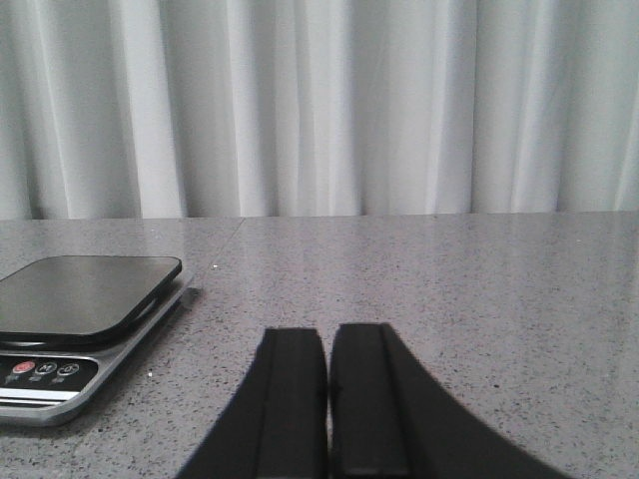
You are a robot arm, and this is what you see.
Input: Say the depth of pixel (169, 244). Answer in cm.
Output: Around 61.5 cm.
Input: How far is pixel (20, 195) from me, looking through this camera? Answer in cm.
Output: Around 77.1 cm.
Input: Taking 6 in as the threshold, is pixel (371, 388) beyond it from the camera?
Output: No.
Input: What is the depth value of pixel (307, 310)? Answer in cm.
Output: Around 43.0 cm.
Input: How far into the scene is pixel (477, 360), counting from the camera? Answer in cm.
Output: Around 35.1 cm.
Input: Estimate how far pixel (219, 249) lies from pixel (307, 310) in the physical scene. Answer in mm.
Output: Around 198 mm.
